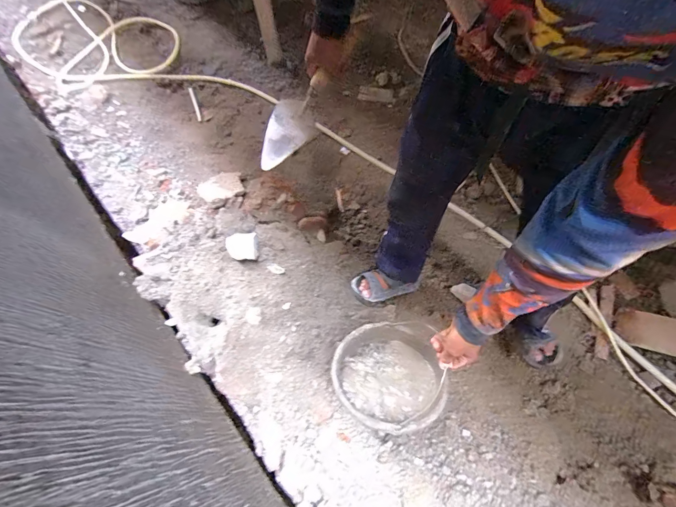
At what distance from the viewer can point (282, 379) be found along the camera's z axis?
0.85 meters

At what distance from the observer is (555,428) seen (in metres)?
0.95

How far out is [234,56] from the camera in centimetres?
189.6

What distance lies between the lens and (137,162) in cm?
158.0

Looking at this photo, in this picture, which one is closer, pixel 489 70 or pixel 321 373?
pixel 489 70

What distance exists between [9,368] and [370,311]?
2.546 ft

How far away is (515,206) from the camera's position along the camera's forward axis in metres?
1.21

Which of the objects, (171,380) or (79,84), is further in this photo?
(79,84)

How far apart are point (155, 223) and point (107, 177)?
0.44 m

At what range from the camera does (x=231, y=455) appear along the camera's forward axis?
695 mm

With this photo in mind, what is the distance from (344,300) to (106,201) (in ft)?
3.83

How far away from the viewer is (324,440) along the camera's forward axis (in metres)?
0.80

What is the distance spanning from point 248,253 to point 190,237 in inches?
10.04

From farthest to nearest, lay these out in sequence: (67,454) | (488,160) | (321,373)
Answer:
(488,160) → (321,373) → (67,454)

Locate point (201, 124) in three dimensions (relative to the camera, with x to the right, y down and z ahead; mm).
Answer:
(-752, -708, 1740)

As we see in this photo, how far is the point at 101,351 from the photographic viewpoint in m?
0.55

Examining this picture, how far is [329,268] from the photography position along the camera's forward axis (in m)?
1.05

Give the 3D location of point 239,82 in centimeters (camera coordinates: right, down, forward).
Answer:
(-55.5, -96.0, 179.0)

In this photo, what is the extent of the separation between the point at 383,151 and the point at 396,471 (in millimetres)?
1224

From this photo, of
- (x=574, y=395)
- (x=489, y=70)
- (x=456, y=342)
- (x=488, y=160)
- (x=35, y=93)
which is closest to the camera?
(x=489, y=70)

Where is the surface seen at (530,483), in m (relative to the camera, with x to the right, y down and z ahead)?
(0.440, 0.527, 0.740)

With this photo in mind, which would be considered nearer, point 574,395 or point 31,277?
point 31,277

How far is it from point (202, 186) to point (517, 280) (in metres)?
1.43
